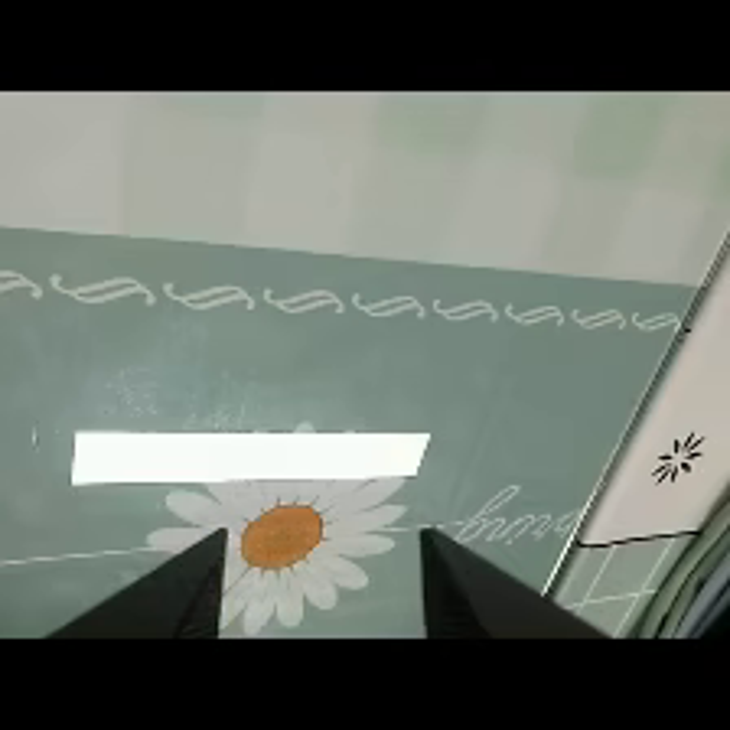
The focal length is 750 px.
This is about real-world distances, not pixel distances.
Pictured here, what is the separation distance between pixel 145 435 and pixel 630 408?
242 millimetres

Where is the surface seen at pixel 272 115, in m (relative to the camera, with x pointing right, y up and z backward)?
(-0.014, 0.093, -0.239)

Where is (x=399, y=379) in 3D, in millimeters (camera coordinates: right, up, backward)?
(35, 11, -313)

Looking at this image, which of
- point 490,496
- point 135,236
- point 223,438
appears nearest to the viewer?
point 135,236

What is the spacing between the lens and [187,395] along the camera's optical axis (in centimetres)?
28.2

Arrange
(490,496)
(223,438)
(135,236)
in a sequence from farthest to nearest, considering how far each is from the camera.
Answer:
1. (490,496)
2. (223,438)
3. (135,236)

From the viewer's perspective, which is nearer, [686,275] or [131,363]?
[131,363]

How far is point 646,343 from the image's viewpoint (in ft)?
1.166

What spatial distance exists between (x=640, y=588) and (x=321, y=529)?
9.81 inches

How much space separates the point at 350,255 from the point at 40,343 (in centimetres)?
11.3

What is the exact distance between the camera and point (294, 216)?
260 millimetres

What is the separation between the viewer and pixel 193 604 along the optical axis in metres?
0.158

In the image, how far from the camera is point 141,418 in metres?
0.281

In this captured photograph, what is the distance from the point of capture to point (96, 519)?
299mm

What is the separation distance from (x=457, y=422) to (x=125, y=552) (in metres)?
0.156

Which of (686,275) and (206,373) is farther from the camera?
(686,275)

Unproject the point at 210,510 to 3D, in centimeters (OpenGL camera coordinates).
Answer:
(-4.5, -4.4, -31.7)

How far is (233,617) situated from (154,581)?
0.705ft

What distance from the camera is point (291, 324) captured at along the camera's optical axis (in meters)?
0.282

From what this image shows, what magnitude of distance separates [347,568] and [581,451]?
134 millimetres

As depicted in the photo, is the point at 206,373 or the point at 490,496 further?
the point at 490,496

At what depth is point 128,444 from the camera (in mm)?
285

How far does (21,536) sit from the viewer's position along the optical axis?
290 millimetres
